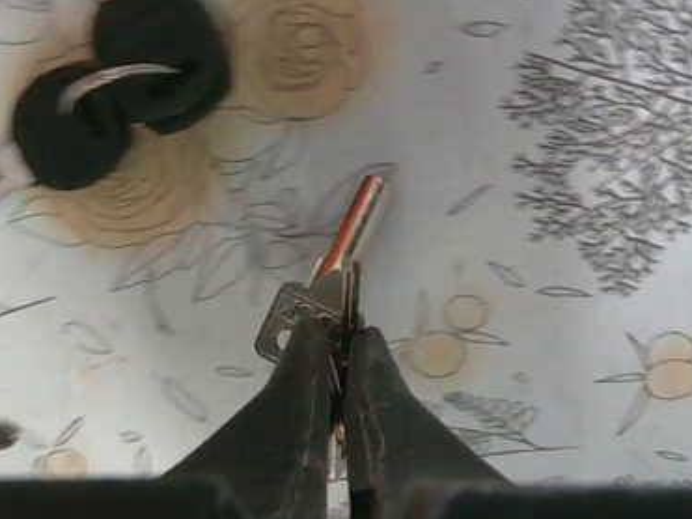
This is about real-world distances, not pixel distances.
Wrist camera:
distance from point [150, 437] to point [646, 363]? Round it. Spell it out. Eleven centimetres
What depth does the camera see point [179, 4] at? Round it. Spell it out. Fourteen centimetres
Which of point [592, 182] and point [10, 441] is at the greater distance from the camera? Point [10, 441]
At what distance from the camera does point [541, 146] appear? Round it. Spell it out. Fifteen centimetres
